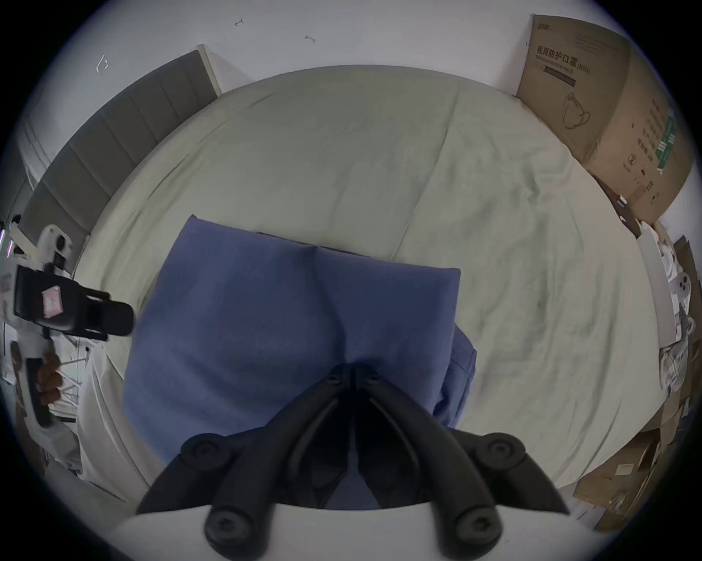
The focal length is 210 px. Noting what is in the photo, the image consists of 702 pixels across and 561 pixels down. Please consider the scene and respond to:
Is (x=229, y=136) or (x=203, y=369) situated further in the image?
(x=229, y=136)

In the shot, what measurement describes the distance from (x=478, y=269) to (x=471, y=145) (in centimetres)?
21.0

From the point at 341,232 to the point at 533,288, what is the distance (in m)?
0.18

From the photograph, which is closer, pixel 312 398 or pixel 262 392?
pixel 312 398

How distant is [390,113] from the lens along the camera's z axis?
0.27m

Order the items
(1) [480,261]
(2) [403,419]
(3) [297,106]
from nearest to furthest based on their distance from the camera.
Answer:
(2) [403,419], (1) [480,261], (3) [297,106]

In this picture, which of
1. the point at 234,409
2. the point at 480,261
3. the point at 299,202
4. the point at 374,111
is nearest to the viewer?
the point at 234,409

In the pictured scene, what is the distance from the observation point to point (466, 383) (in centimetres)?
11.1

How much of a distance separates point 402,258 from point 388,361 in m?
0.08

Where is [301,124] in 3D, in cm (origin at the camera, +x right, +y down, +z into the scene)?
(-8.0, -25.3, 26.9)

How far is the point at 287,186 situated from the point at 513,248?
23.3 cm

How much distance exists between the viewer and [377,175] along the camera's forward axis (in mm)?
196

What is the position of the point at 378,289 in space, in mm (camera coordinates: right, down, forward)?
(18, 5, 135)

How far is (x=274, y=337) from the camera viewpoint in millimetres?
136

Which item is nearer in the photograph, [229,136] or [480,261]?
[480,261]

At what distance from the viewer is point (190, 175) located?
0.25 meters

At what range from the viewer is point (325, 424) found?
2.54 inches

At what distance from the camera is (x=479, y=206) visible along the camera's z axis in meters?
0.17

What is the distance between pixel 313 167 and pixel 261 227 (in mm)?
94

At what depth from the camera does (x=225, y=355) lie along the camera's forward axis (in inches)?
5.22

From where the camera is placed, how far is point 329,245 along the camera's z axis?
0.16 meters

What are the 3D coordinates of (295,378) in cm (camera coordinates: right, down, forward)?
(-3.6, 6.4, 12.4)

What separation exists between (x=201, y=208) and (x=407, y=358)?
27.7 centimetres
